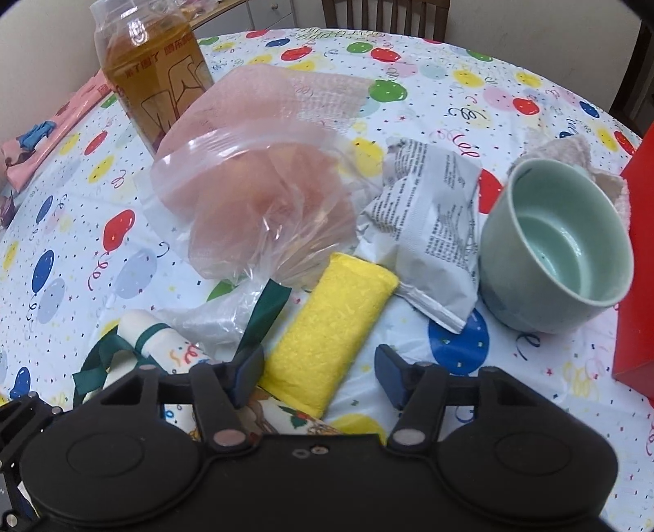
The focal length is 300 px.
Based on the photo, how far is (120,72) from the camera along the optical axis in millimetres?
121

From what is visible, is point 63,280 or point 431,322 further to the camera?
point 63,280

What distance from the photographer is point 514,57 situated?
2.265 feet

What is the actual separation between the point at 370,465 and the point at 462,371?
0.417 ft

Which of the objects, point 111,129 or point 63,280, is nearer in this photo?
point 63,280

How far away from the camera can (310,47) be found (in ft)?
1.15

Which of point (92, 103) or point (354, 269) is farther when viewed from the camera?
point (92, 103)

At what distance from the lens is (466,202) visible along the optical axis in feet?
0.54

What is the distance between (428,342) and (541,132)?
271 millimetres

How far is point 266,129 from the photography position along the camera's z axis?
0.415ft

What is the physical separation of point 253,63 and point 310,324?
39.4cm

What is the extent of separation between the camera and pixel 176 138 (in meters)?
0.13

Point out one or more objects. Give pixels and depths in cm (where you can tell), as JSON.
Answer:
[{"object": "green cup", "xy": [556, 246], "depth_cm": 15.3}, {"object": "beige cloth", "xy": [564, 149], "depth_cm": 18.7}, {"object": "yellow sponge", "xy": [327, 327], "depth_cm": 15.9}, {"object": "red box", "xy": [638, 287]}]

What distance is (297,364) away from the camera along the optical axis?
15.4 centimetres

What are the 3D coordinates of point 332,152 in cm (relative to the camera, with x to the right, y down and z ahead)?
(0.6, -7.0, 15.7)

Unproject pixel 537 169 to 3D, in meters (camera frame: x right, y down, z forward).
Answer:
(0.119, -0.060, 0.128)

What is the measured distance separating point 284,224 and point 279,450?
0.396 feet

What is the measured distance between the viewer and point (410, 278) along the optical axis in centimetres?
16.3
